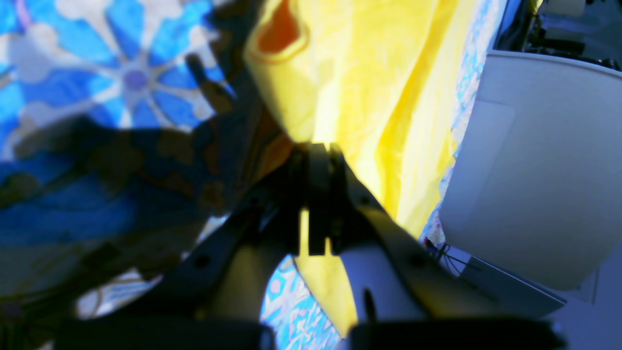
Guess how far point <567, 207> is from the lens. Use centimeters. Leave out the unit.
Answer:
70.9
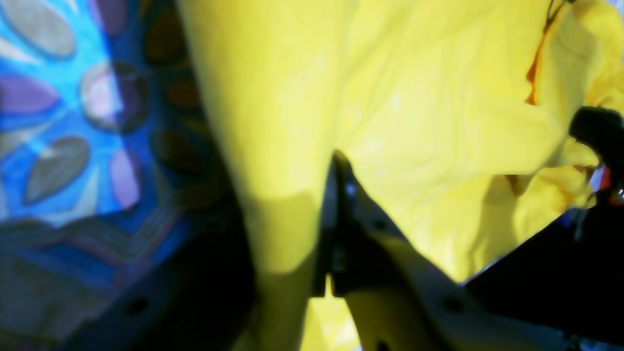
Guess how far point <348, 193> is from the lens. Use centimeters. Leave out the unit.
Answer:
9.9
